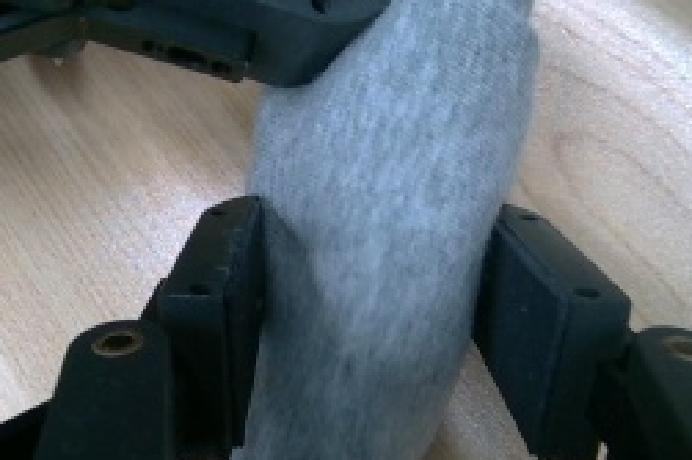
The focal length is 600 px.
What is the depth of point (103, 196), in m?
0.138
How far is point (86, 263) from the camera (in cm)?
13.8
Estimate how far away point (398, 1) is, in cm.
7.8
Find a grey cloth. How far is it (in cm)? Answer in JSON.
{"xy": [384, 268], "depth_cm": 7.5}
